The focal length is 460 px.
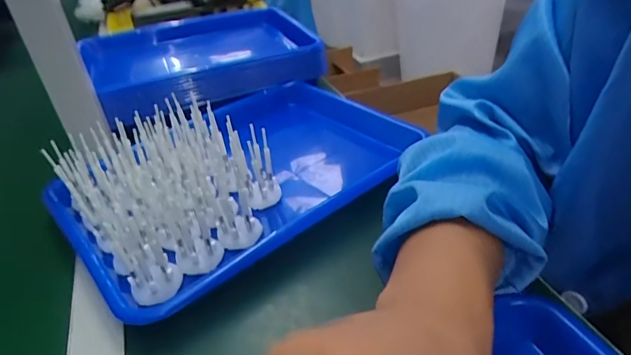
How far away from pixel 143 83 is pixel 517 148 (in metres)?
0.417

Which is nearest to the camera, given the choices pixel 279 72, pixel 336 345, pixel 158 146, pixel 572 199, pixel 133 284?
pixel 336 345

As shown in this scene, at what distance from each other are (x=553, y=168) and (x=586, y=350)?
11.9 centimetres

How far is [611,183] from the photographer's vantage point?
28.5 cm

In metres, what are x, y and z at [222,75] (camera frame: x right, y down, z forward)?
(-0.118, -0.129, 0.586)

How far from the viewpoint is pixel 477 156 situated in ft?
1.033

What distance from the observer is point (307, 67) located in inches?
24.70

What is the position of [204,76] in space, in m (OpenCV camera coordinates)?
(-0.137, -0.125, 0.574)

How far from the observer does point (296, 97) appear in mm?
612

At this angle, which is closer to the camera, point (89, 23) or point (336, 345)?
point (336, 345)

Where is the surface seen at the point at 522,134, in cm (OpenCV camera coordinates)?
(14.6, -3.0, 32.7)

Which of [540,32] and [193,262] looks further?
[193,262]

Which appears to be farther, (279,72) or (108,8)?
(108,8)

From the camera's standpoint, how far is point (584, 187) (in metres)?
0.294

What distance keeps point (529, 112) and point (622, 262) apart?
0.388ft

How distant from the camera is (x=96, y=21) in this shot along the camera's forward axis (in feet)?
3.436

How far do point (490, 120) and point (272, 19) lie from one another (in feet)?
1.793

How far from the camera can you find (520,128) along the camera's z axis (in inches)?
12.91

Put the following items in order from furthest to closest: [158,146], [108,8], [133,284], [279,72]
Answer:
[108,8] > [279,72] > [158,146] > [133,284]

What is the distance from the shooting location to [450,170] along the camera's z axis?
31.6 centimetres

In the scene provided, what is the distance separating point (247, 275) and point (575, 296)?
0.255 metres

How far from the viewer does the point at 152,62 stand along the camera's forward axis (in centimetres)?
75.4

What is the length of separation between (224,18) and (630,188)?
65.7 centimetres
